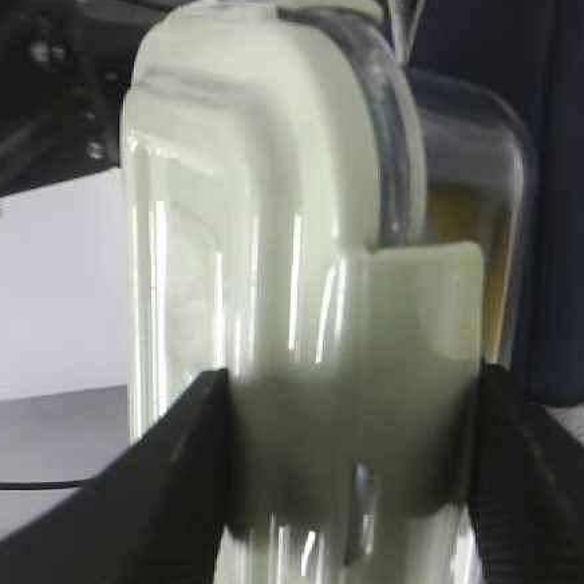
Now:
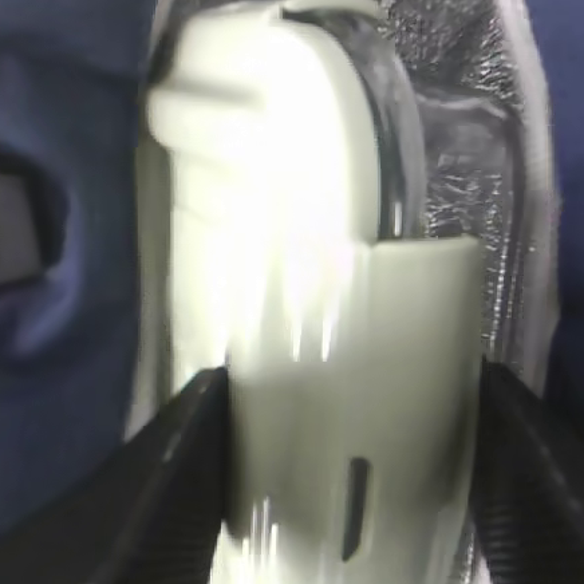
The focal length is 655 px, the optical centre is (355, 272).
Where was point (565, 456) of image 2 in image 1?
on the gripper
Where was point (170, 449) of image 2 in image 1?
on the gripper
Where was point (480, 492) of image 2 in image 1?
on the gripper
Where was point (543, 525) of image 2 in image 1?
on the gripper
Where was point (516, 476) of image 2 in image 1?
on the gripper
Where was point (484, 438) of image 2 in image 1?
on the gripper
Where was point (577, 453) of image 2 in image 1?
on the gripper
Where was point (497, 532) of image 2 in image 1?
on the gripper
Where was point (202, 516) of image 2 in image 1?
on the gripper
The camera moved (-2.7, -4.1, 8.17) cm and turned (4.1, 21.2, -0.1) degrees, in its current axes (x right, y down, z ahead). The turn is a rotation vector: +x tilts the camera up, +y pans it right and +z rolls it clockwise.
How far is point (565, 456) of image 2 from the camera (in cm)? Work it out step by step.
Same point in image 1: it moves with the camera, so can't triangulate
Depth: about 8.6 cm
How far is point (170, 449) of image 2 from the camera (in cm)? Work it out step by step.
Same point in image 1: it moves with the camera, so can't triangulate
Depth: about 8.8 cm
